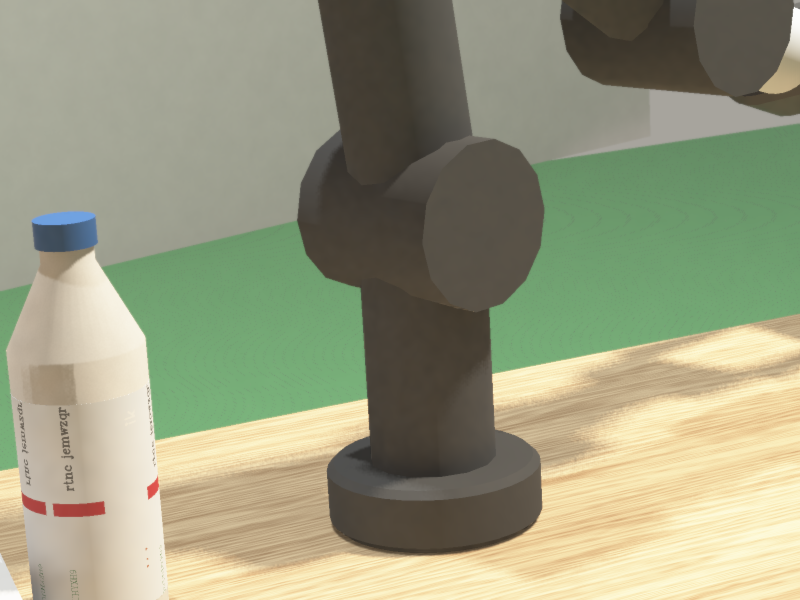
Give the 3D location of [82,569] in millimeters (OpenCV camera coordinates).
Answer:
(-152, 129, 953)

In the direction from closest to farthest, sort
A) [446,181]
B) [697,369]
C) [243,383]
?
[446,181], [697,369], [243,383]

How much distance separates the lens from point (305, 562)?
105.3 cm

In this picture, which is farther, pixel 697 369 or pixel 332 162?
pixel 697 369

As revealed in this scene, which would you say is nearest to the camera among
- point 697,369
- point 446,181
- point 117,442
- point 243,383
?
point 117,442

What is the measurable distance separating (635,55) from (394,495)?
283 mm

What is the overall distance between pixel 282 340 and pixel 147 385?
350.7 cm

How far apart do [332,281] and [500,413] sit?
3.70 metres

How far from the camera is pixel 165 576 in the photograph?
0.99 meters

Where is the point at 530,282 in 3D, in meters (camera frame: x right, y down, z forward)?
(0.318, -0.043, 4.854)

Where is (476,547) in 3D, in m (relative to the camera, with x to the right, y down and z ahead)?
(0.041, 0.131, 1.059)

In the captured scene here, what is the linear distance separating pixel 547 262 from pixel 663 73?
3937mm

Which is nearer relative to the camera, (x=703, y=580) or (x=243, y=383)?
(x=703, y=580)

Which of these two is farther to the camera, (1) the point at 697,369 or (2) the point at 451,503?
(1) the point at 697,369

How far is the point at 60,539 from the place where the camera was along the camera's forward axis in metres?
0.95

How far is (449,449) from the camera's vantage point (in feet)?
3.50

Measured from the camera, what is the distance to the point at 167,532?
110.7 centimetres

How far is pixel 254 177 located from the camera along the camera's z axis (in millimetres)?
5578

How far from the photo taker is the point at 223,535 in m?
1.10

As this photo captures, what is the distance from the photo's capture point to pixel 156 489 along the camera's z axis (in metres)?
0.97

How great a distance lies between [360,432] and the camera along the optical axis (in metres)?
1.26

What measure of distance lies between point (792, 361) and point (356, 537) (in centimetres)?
41.9

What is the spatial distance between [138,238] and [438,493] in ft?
14.30
